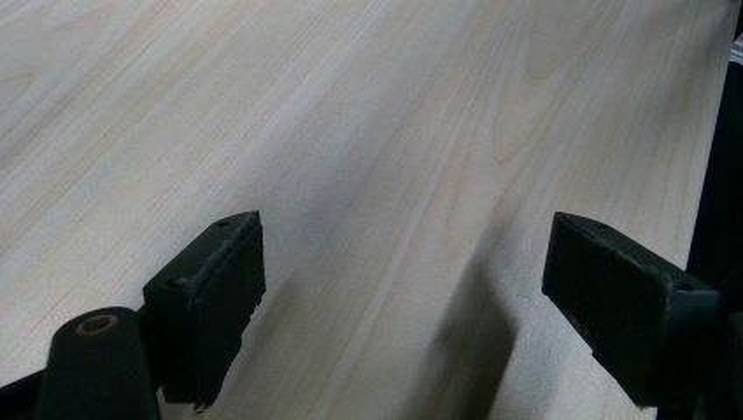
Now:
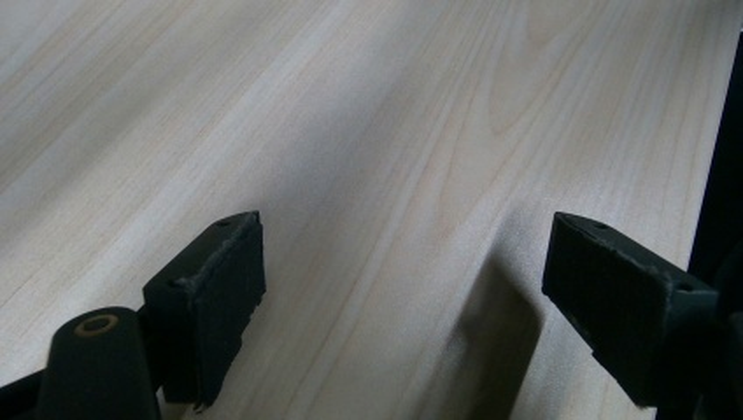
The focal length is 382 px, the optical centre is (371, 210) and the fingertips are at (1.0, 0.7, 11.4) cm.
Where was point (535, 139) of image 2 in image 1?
[535, 168]
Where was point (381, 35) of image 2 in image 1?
[391, 71]
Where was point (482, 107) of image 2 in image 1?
[486, 138]
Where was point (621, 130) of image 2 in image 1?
[616, 159]
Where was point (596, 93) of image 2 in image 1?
[593, 125]
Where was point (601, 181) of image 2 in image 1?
[599, 207]
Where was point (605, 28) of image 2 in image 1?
[601, 65]
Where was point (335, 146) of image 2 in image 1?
[348, 173]
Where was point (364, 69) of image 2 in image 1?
[376, 102]
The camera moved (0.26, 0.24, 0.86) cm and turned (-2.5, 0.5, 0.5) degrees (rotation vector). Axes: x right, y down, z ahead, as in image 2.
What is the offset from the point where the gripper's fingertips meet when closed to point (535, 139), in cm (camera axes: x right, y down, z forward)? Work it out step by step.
Match in image 1: (535, 168)
Lens distortion: small
Without the rotation = (535, 168) rotated by (2.5, -0.5, -0.5) degrees = (532, 150)
Parallax in y = 150 − 139 = 11 px
Pixels from centre = 150 − 210 = -60 px
Depth = (focal length × move down − pixels from centre × move ahead) / parallax = (382 × 0.24 − (-60) × 0.86) / 11 = (91.68 − (-51.6)) / 11 = 143.28 / 11 = 13.0 cm
Right of the camera = (x − centre x) × depth / focal length = (535 − 371) × 13.0 / 382 = 5.6 cm
Down from the camera = (y − centre y) × depth / focal length = (139 − 210) × 13.0 / 382 = -2.4 cm
Offset = (right, down, depth) − fingertips = (5.6, -2.4, 13.0) − (1.0, 0.7, 11.4) = (4.6, -3.1, 1.6) cm
If I closed now, would that point be between the fingertips? no
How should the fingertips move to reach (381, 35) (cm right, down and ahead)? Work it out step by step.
Match in image 1: (391, 71)
Lens distortion: small
Without the rotation = (391, 71) rotated by (2.5, -0.5, -0.5) degrees = (387, 52)
Parallax in y = 52 − 35 = 17 px
Pixels from centre = 52 − 210 = -158 px
Depth = (focal length × move down − pixels from centre × move ahead) / parallax = (382 × 0.24 − (-158) × 0.86) / 17 = (91.68 − (-135.88)) / 17 = 227.56 / 17 = 13.4 cm
Right of the camera = (x − centre x) × depth / focal length = (381 − 371) × 13.4 / 382 = 0.4 cm
Down from the camera = (y − centre y) × depth / focal length = (35 − 210) × 13.4 / 382 = -6.1 cm
Offset = (right, down, depth) − fingertips = (0.4, -6.1, 13.4) − (1.0, 0.7, 11.4) = (-0.6, -6.8, 2.0) cm
If I closed now, would that point be between the fingertips? no
